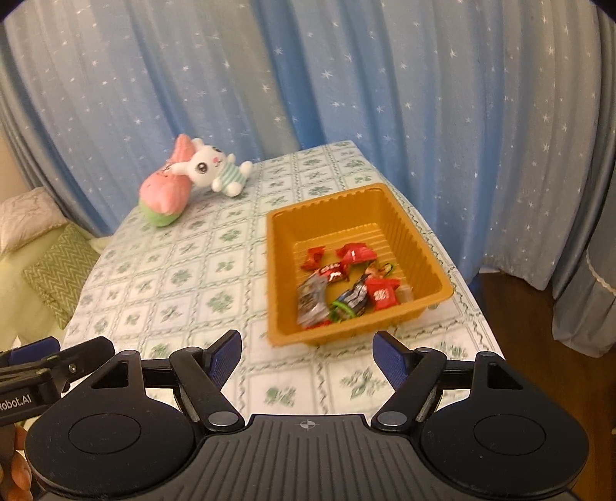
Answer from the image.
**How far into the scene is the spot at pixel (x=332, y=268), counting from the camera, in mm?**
419 mm.

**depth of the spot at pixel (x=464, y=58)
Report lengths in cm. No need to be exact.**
54 cm.

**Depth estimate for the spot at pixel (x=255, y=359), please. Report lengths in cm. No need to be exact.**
36 cm.

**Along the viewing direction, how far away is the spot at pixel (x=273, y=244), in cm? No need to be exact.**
42 cm.

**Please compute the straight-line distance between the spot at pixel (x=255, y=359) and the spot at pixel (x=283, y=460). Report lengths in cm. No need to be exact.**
33 cm.

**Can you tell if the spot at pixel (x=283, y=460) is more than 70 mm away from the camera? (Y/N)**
N.

